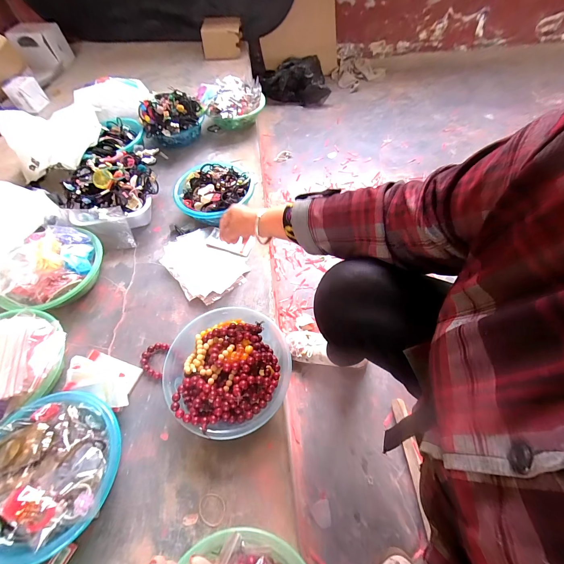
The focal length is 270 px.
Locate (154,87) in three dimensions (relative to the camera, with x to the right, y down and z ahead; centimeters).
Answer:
(-58.8, -89.6, 125.4)

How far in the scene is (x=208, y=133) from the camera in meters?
1.093

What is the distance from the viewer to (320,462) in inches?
25.68

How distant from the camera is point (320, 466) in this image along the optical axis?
0.649 meters

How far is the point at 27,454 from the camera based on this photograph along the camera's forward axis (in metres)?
0.440

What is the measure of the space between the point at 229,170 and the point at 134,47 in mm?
1411

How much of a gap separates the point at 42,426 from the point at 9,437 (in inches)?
2.04

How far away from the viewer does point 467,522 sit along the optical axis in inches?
7.85

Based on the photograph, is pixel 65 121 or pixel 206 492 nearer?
pixel 206 492

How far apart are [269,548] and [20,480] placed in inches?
15.33

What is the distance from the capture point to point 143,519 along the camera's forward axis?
1.485 ft

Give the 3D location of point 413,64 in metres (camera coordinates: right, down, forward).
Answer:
(0.829, -1.377, 1.725)

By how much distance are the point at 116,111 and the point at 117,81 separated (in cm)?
15.9

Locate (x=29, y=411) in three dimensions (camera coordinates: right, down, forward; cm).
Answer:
(-42.9, 21.9, 46.2)

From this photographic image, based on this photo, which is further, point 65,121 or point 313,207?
point 65,121

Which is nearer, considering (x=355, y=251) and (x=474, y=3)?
(x=355, y=251)

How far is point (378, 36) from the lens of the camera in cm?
177.7

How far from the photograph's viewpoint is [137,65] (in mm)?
1543

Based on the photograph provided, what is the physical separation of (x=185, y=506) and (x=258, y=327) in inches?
12.73

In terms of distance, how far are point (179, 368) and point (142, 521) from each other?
24.6 centimetres

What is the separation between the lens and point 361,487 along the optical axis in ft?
2.050

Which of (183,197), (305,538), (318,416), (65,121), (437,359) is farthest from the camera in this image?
(65,121)

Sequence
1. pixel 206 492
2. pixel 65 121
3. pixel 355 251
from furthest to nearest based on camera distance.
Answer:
pixel 65 121 → pixel 206 492 → pixel 355 251
